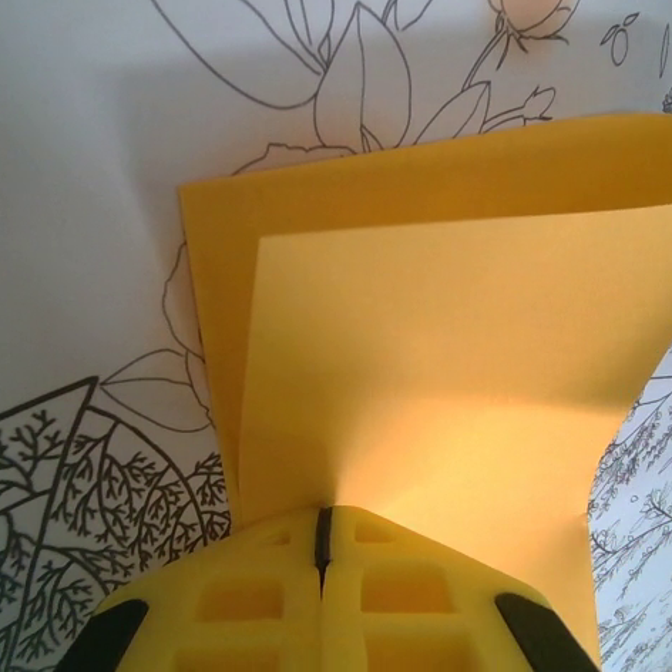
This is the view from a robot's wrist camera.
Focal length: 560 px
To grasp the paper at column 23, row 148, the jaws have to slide left.
